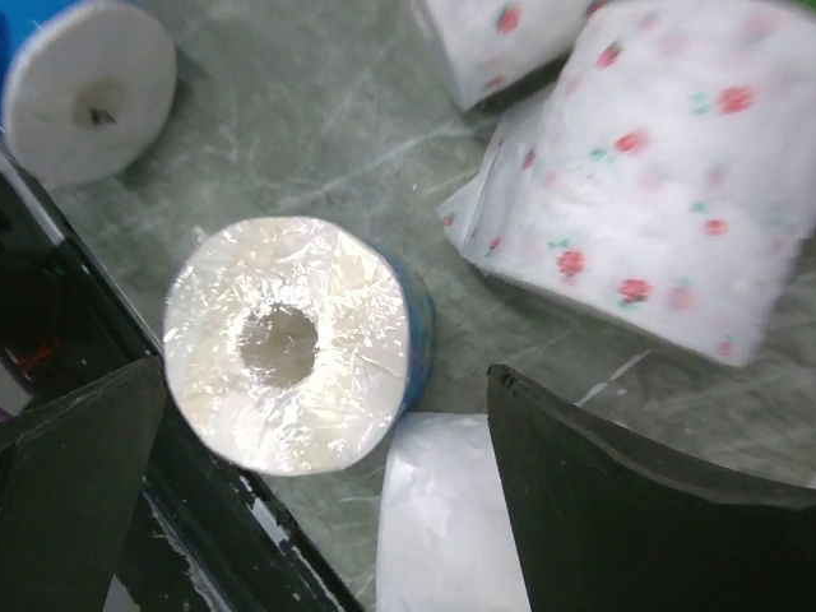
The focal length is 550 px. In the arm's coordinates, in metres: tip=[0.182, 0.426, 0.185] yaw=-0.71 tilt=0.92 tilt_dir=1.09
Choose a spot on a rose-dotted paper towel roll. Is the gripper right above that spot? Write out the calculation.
Rose-dotted paper towel roll: pixel (648, 213)
Where the gripper would land: (381, 353)
Offset right in the image ~ 0.095 m
Offset up in the image ~ 0.050 m
Image right, in the arm's axes = (cos(yaw), sin(yaw)) = (cos(-0.71), sin(-0.71)) = (0.758, -0.652)
Image up, in the arm's axes = (-sin(yaw), cos(yaw)) = (0.652, 0.758)
Move = offset right * image right + offset up * image up = 0.095 * (0.758, -0.652) + 0.050 * (0.652, 0.758) = (0.105, -0.024) m
Goal = tip + move = (0.182, 0.426) + (0.105, -0.024) = (0.287, 0.402) m
Distance to move = sqrt(0.105**2 + (-0.024)**2) = 0.108 m
Lined up (within 0.02 m)? 0.108 >= 0.02, so no
